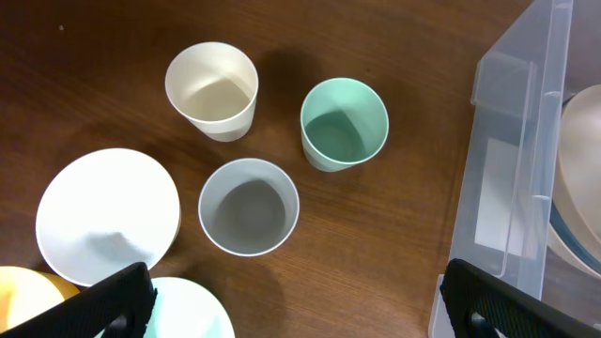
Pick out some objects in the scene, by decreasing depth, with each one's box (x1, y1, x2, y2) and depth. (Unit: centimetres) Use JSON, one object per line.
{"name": "green cup", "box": [300, 78, 389, 172], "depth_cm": 33.6}
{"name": "gray cup", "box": [198, 159, 300, 256], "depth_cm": 32.0}
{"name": "white plate", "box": [36, 148, 180, 286], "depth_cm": 30.7}
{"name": "white plate", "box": [145, 277, 235, 338], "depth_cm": 29.5}
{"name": "yellow cup", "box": [0, 267, 79, 333], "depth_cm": 27.5}
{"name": "clear plastic bin", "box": [429, 0, 601, 338], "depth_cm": 23.2}

